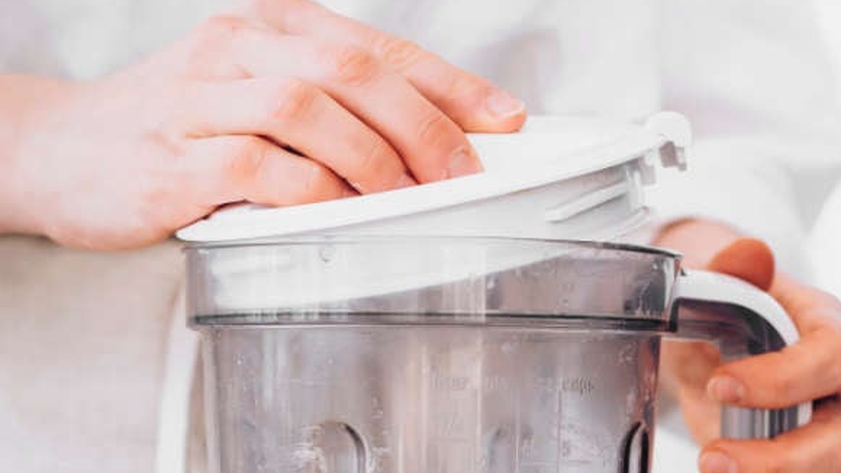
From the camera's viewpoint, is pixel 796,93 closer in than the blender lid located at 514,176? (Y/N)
N
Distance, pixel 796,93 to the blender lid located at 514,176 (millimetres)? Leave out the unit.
394
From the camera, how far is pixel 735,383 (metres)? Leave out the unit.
0.847
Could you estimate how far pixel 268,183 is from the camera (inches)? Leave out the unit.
31.8
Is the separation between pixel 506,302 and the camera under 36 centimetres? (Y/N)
N
